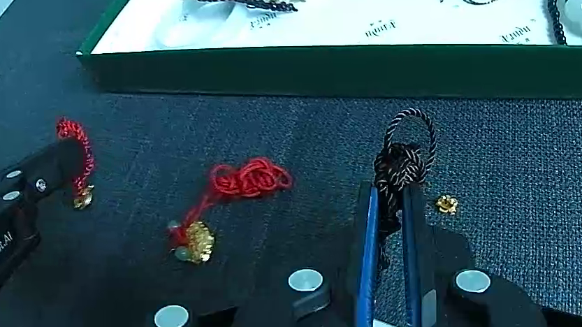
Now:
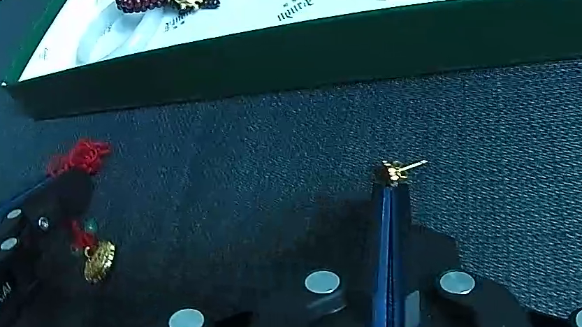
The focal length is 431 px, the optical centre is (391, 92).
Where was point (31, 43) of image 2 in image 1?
[108, 19]
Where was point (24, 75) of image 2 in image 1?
[98, 49]
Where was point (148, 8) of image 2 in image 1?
[228, 5]
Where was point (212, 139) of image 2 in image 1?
[305, 131]
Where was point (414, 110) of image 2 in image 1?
[485, 126]
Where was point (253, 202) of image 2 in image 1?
[346, 187]
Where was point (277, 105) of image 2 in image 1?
[366, 108]
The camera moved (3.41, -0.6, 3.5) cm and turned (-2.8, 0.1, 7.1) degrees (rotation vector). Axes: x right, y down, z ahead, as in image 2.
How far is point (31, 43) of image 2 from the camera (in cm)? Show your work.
Same point in image 1: (108, 19)
Lens distortion: too large to triangulate
Depth by eye ≈ 20.1 cm
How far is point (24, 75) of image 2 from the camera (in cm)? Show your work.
Same point in image 1: (98, 49)
Lens distortion: too large to triangulate
Depth by eye ≈ 19.4 cm
